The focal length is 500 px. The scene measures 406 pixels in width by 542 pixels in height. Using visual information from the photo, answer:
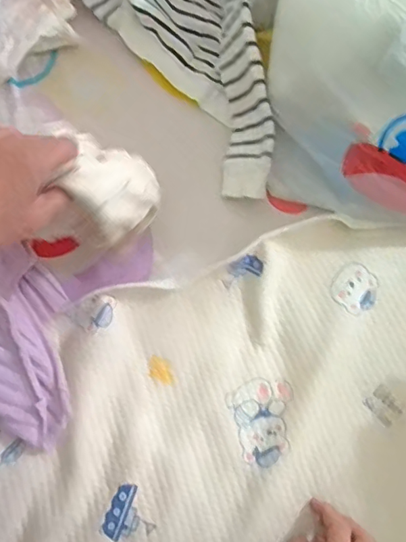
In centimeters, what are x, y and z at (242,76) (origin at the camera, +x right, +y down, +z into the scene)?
(4.9, -23.7, 60.1)

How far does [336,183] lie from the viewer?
561 mm

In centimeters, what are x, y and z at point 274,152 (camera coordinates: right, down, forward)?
(8.5, -14.0, 58.0)

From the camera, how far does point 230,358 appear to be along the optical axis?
55.2 centimetres

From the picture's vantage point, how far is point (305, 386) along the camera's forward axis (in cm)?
53.2

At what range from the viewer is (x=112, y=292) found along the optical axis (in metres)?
0.54

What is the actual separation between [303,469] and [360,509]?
68 millimetres

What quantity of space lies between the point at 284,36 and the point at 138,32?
8.75 inches

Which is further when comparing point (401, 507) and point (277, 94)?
point (277, 94)

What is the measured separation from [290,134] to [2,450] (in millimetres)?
448

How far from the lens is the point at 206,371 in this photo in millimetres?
547

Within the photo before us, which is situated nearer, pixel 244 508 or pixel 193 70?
pixel 244 508

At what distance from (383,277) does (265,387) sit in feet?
0.62

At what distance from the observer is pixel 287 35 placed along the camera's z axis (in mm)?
527

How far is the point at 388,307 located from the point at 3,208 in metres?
0.42

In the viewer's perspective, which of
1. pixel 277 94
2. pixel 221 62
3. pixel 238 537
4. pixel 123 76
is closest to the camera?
pixel 238 537

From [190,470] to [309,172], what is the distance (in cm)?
34.8

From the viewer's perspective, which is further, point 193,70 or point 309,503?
point 193,70

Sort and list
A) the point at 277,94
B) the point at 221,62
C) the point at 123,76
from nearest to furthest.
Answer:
the point at 277,94
the point at 221,62
the point at 123,76

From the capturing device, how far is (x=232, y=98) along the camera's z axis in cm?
63.2

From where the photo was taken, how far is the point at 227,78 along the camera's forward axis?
630 millimetres

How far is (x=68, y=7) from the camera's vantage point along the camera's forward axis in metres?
0.66

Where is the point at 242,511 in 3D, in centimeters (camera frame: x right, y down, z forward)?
(4.0, 23.8, 49.3)
